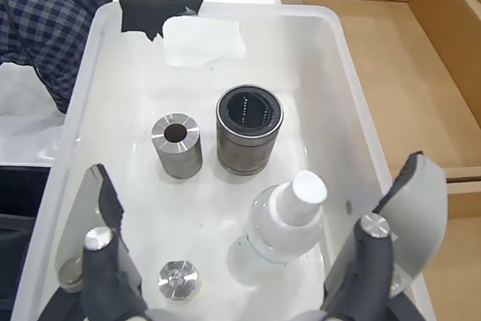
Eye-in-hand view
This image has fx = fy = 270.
Q: At what distance from the camera does the tape at pixel (154, 15) appear? Roughly is fine.
A: Approximately 22 centimetres.
Q: At what distance from the camera does the bearing at pixel (248, 135) appear? Roughly is fine.
A: Approximately 20 centimetres.
Q: At what distance from the camera does the cylinder at pixel (175, 147) appear? Roughly is fine.
A: Approximately 21 centimetres.
Q: At what distance from the camera does the small steel disc at pixel (177, 279) appear? Roughly is fine.
A: Approximately 17 centimetres.
Q: Does the small steel disc at pixel (177, 279) measure less than 6 centimetres from side to side? (Y/N)
A: Y
Q: Width across the bearing at pixel (248, 135), please. Roughly is fine.
A: It measures about 5 centimetres.
Q: Tell me the actual length of the bearing at pixel (248, 135). Roughly is fine.
A: Best guess, 8 centimetres.
